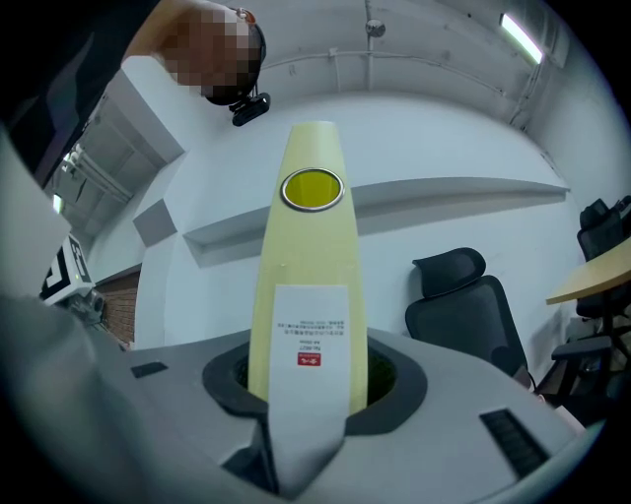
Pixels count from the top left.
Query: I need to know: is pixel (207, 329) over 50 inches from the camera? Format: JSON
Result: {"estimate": false}
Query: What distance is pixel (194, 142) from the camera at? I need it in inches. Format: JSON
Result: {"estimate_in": 31.6}
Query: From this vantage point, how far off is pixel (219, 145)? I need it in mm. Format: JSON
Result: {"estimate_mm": 893}
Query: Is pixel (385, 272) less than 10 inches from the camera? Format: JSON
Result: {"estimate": false}
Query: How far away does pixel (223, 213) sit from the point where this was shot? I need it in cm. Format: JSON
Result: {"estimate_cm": 65.0}
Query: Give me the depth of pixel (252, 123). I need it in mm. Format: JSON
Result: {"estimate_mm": 944}
